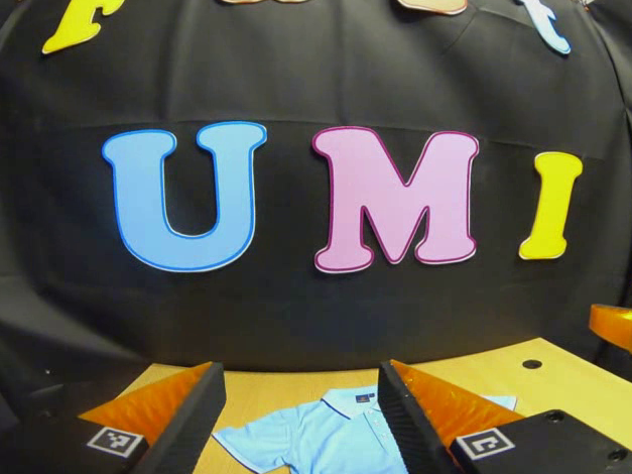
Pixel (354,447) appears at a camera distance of 43.3 cm.
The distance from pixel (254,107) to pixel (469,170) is 47.7 cm.
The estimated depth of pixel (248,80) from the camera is 57.7 cm.
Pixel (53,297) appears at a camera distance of 57.5 cm.
